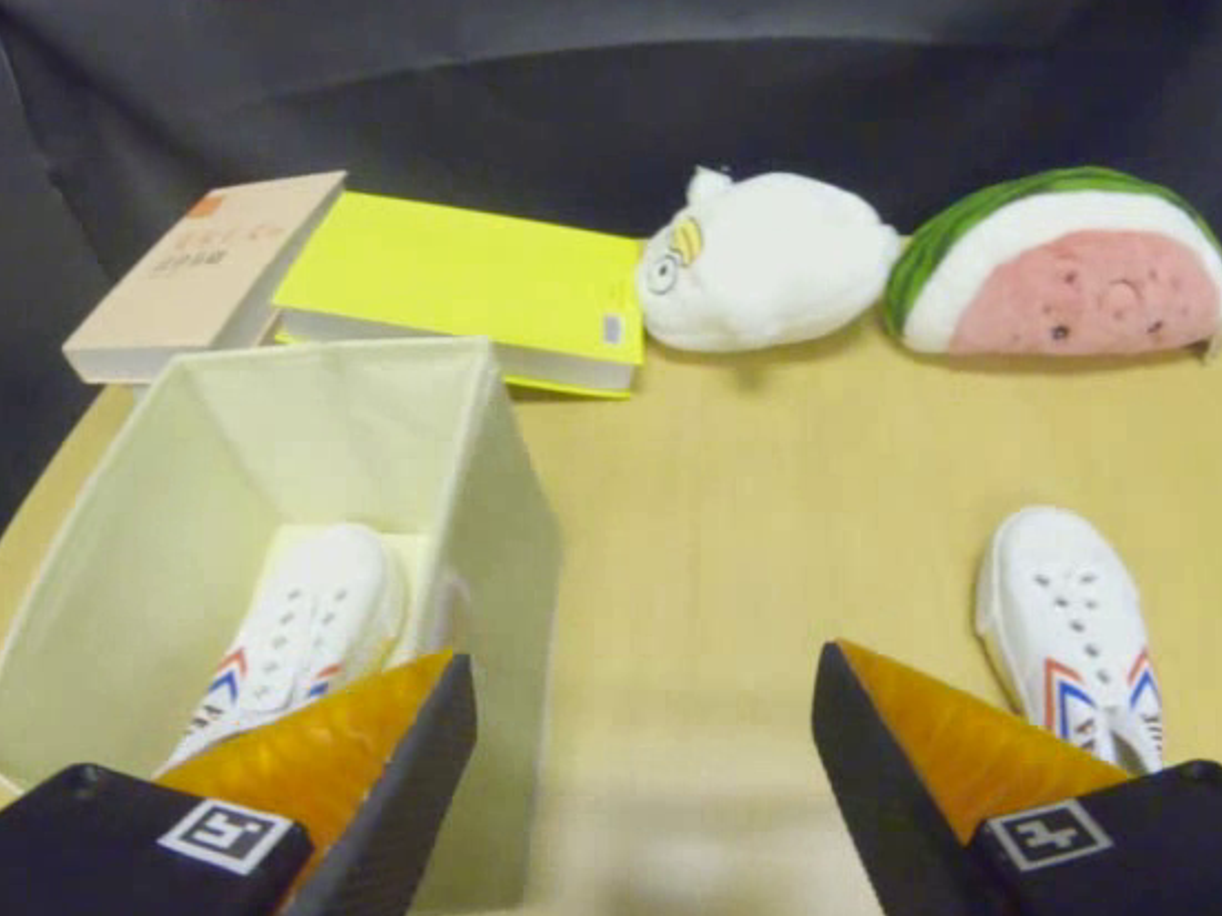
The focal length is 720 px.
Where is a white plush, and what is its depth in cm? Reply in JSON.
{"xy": [764, 267], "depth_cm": 47.4}
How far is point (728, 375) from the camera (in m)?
0.52
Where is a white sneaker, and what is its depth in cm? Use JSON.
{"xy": [1058, 604], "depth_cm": 30.2}
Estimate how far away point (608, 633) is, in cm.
35.7
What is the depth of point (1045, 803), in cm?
7.4
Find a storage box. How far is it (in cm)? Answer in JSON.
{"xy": [280, 438], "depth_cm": 35.4}
